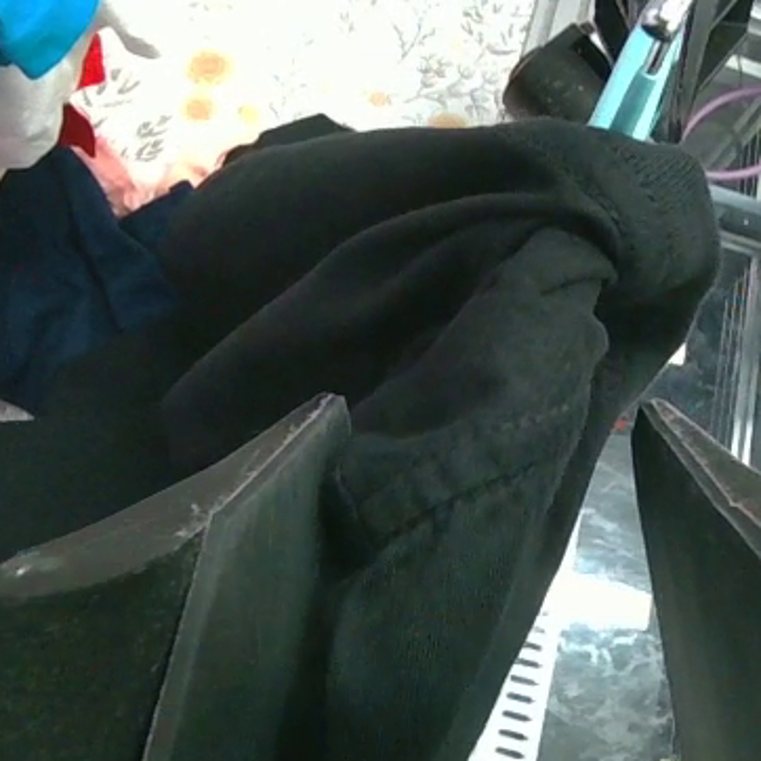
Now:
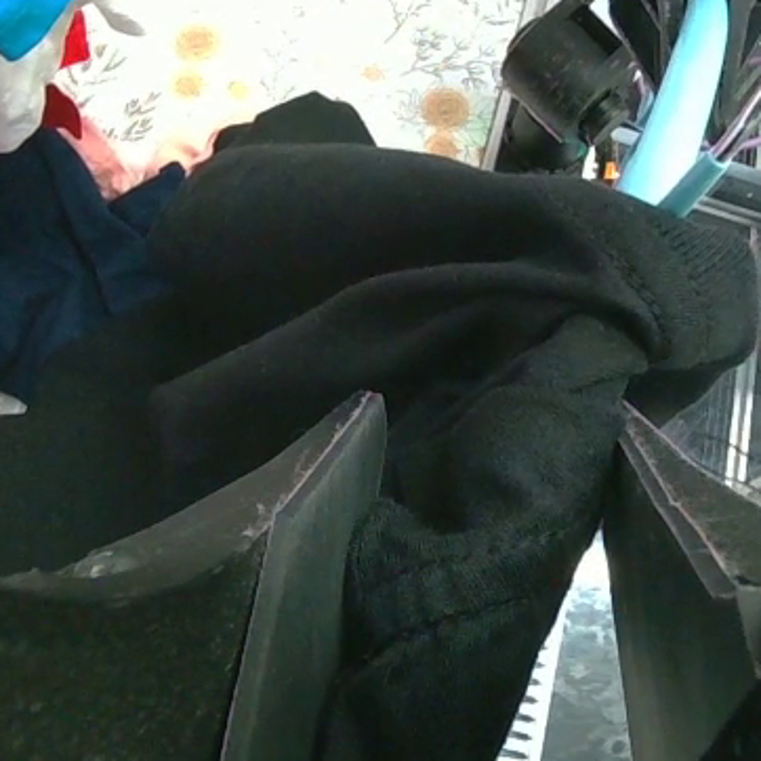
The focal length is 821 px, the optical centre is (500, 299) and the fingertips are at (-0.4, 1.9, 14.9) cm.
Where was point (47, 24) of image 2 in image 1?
[67, 44]
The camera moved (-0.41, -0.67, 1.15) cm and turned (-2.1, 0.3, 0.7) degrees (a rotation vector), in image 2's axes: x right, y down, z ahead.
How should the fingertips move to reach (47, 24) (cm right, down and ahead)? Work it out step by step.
Match in image 1: (67, 44)
Lens distortion: small
With the camera's turn undone = (67, 44) rotated by (2.1, -0.3, -0.7) degrees = (53, 15)
Disparity in y = 15 - 24 = -9 px, too small to triangulate
Depth by eye ≈ 30.5 cm
Right of the camera ≈ -17.1 cm
Down from the camera ≈ -10.4 cm
From the fingertips = (right, down, depth) - fingertips = (-17.1, -10.4, 30.5) - (-0.4, 1.9, 14.9) = (-16.7, -12.3, 15.6) cm
Between the fingers? no
